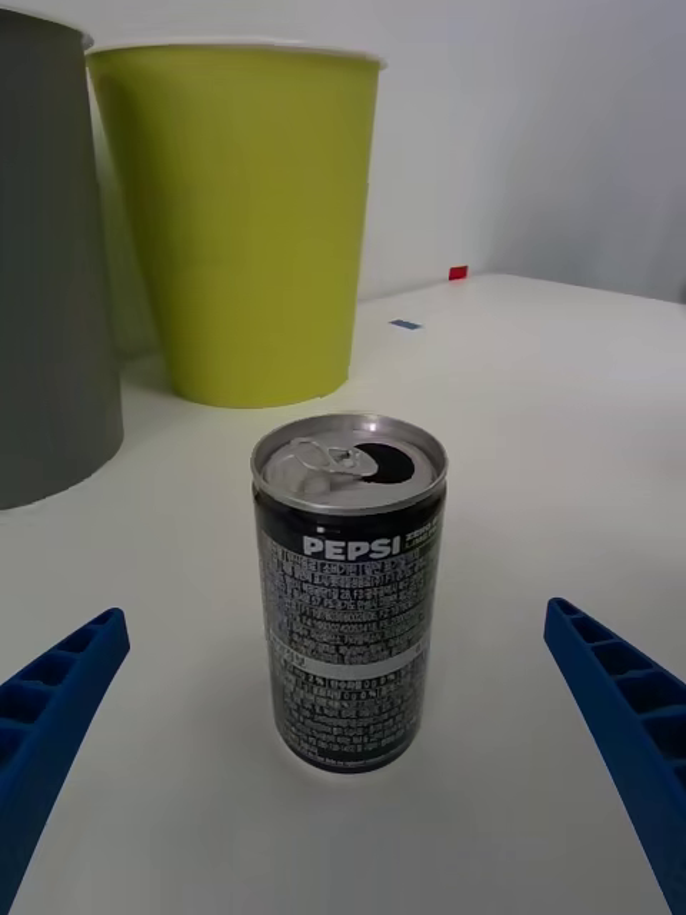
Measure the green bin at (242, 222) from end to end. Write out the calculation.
Real size: about 22.8 cm
Edges: (235, 46), (235, 408)
Apparent size = 408 - 46 = 362 px
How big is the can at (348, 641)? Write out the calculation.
Real size: about 11.2 cm
Edges: (348, 413), (348, 772)
Apparent size = 772 - 413 = 359 px
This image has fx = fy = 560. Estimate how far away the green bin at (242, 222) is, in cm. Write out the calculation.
Distance from the camera = focal length * real size / apparent size = 560 * 22.8 / 362 = 35.3 cm
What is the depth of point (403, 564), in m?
0.138
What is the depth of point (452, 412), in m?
0.428
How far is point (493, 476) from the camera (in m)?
0.346
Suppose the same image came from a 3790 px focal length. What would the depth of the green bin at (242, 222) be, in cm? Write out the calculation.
Distance from the camera = focal length * real size / apparent size = 3790 * 22.8 / 362 = 238.7 cm
